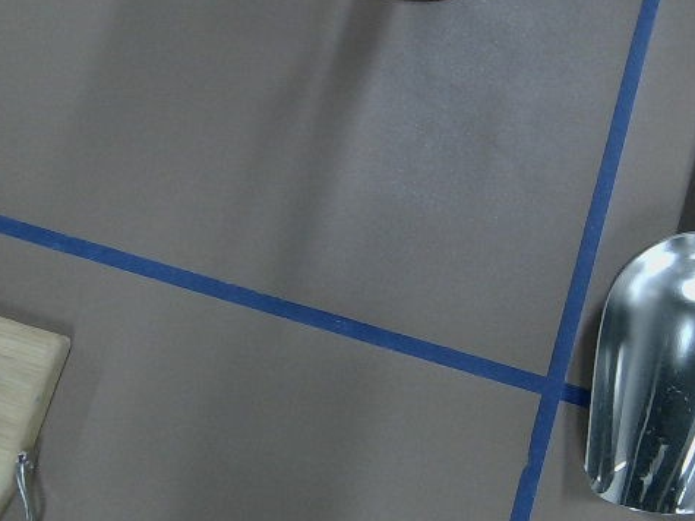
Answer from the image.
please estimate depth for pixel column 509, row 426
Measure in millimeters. about 362 millimeters
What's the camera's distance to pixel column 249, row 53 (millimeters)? about 408 millimeters
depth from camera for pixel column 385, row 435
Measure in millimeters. about 362 millimeters
